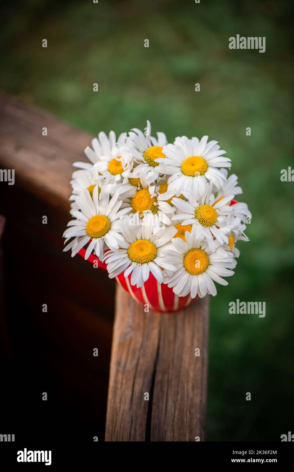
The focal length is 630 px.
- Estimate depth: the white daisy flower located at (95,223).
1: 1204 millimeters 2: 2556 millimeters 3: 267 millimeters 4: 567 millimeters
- 4: 567 millimeters
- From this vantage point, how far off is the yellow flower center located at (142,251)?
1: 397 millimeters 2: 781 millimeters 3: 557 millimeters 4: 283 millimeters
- 3: 557 millimeters
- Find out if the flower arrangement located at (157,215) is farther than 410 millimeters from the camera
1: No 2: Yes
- 2: Yes
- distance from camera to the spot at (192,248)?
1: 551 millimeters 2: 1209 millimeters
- 1: 551 millimeters
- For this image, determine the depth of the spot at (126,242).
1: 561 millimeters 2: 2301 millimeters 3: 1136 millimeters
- 1: 561 millimeters
